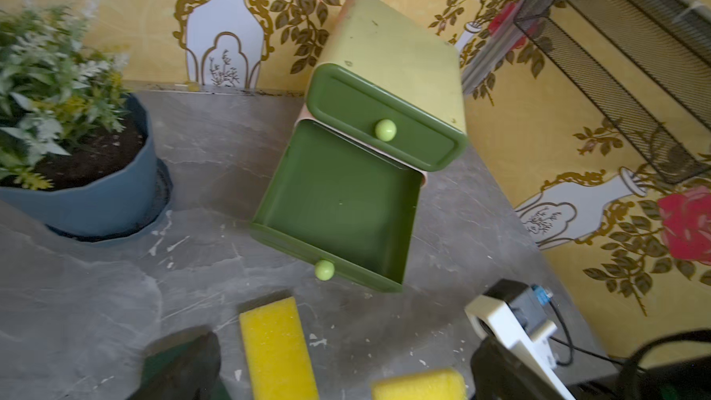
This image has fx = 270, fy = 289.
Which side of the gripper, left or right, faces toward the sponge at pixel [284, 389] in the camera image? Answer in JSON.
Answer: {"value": "left"}
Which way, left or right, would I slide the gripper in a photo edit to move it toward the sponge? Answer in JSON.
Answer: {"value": "left"}
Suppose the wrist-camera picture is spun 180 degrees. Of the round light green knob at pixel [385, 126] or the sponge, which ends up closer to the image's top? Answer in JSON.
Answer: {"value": "the sponge"}
